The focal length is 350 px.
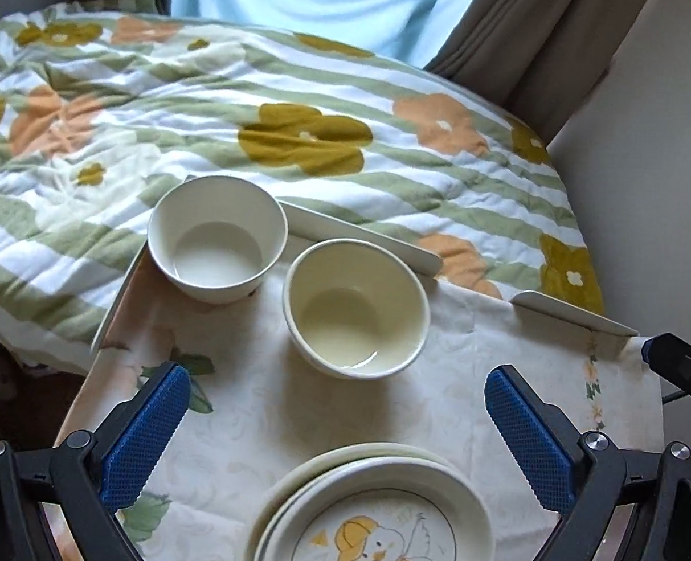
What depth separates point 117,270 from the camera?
1.459 ft

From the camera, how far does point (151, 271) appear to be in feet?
0.812

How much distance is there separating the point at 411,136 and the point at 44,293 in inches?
32.55

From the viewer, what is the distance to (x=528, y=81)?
41.52 inches

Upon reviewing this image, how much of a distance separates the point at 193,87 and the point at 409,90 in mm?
585

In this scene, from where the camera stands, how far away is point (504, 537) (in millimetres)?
218

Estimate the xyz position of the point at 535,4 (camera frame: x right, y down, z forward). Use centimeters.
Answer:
(64.6, -91.8, 76.8)

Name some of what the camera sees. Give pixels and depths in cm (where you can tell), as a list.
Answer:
- white bowl [218, 237]: 28.3 cm
- duck drawing [373, 550]
- floral cloth [482, 373]
- cream bowl [356, 308]: 27.9 cm

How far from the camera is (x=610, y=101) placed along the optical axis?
86.5 cm

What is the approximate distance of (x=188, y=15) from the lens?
3.371ft

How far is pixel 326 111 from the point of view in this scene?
2.394ft

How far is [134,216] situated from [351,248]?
1.322ft

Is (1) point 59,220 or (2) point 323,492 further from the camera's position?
(1) point 59,220

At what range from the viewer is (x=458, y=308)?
0.321m

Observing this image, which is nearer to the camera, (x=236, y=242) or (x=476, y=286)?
(x=236, y=242)

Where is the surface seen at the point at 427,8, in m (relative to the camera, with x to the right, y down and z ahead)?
(0.317, -1.022, 1.003)

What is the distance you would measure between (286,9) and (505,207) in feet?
3.547

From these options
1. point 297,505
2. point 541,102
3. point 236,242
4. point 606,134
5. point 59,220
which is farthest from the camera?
point 541,102
